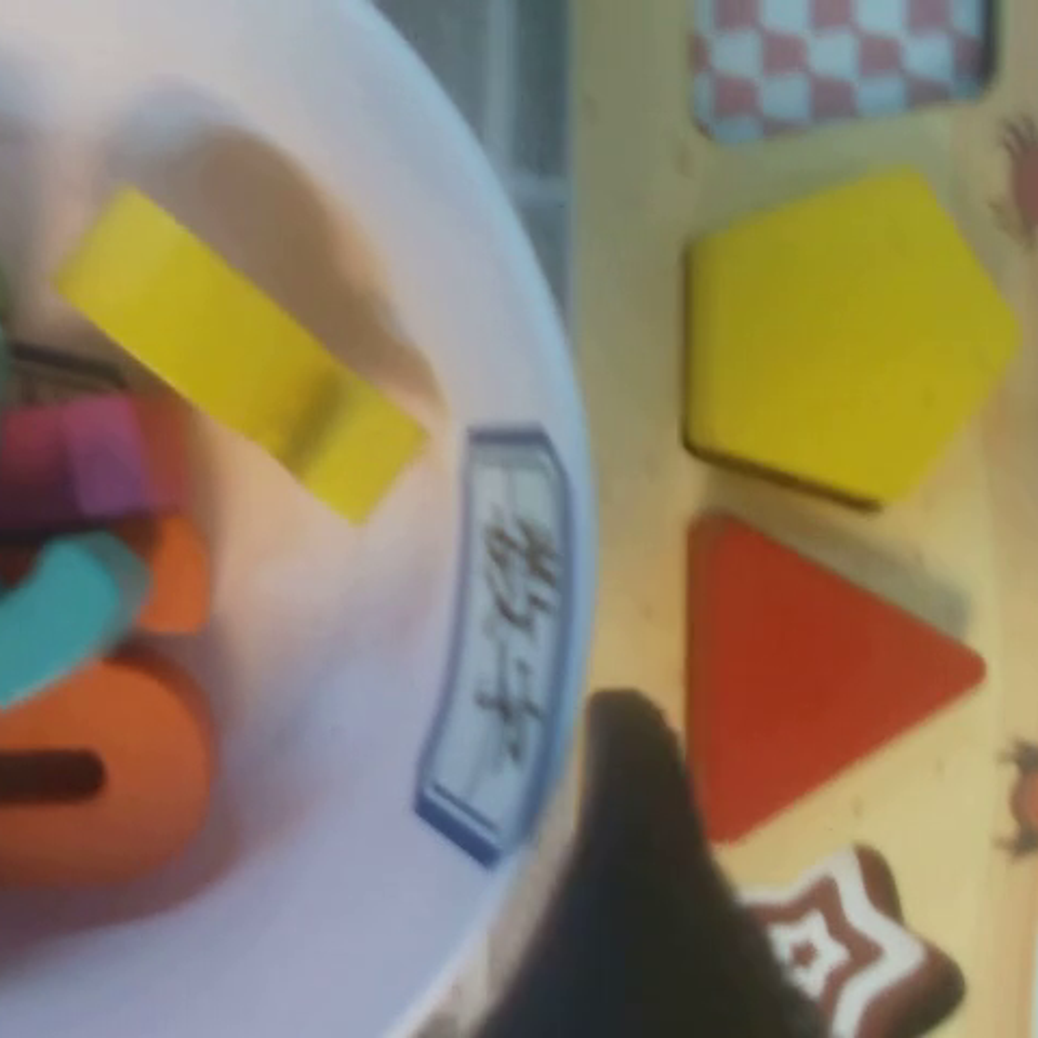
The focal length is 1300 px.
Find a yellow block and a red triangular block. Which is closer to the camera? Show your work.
Yellow block: pixel (238, 353), depth ≈ 12.8 cm
Red triangular block: pixel (796, 671), depth ≈ 14.9 cm
Depths: 12.8 < 14.9
Closer: yellow block
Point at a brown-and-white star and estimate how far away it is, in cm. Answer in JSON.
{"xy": [848, 961], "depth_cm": 16.0}
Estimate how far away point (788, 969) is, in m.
0.160
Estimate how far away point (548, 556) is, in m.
0.115
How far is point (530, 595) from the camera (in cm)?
11.9
